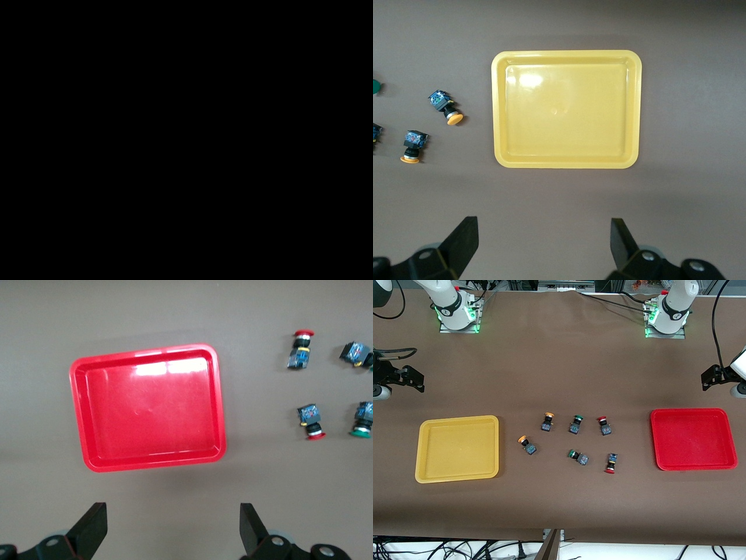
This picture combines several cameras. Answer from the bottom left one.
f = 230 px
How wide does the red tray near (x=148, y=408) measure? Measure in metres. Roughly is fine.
About 0.34 metres

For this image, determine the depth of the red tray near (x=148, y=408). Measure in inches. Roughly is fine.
About 21 inches

